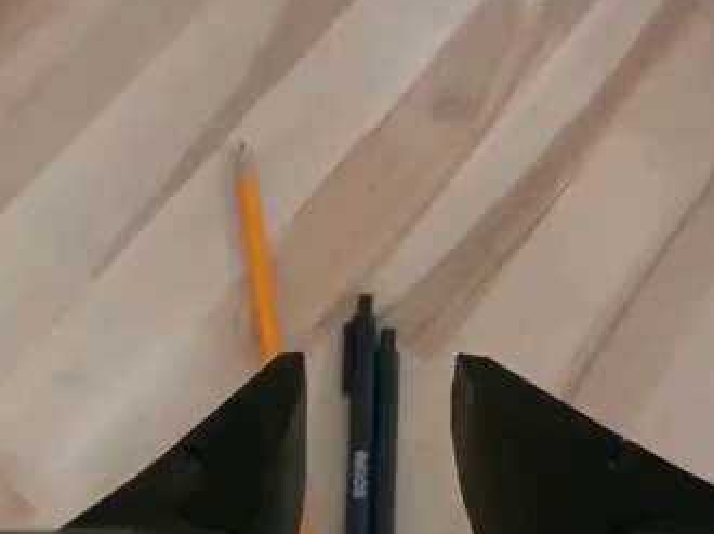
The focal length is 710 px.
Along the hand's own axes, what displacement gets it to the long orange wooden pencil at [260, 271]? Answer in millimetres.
37 millimetres left; 47 millimetres down; 178 millimetres forward
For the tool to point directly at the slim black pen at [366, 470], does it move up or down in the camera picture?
down
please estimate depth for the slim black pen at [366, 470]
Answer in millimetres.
280 millimetres
